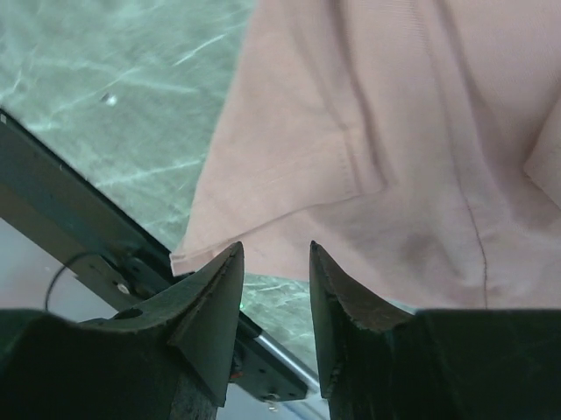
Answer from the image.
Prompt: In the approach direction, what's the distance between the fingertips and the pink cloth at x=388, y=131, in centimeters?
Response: 4

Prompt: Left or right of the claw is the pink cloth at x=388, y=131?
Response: right

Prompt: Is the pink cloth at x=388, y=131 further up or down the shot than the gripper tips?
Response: up

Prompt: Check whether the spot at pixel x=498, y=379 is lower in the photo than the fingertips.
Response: yes

